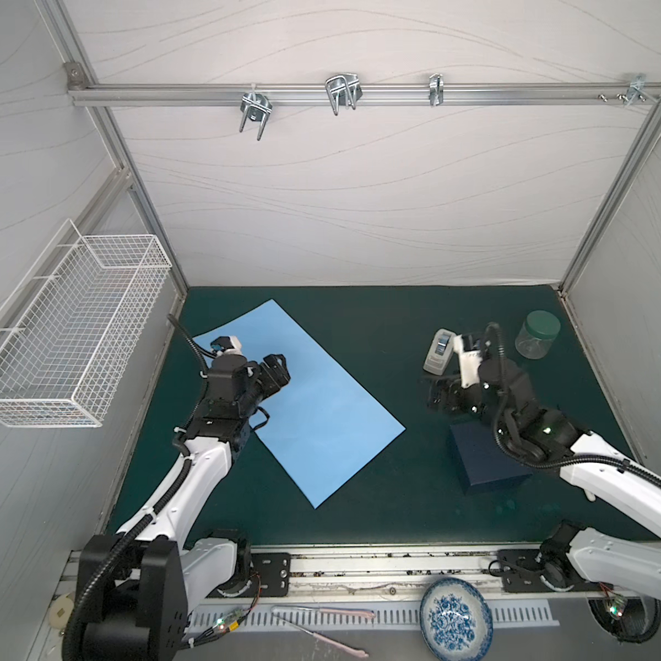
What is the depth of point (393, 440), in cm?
92.6
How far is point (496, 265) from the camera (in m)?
1.23
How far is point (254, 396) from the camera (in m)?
0.73
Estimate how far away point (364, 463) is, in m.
0.89
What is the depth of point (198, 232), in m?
1.12
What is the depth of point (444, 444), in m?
0.94
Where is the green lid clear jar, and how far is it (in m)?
(535, 339), 1.028 m
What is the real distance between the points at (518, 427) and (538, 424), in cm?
2.8
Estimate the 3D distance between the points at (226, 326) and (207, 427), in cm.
55.9
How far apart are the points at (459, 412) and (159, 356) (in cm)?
86.6
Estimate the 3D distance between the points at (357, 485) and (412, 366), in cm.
33.9
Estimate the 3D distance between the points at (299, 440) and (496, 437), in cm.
46.2
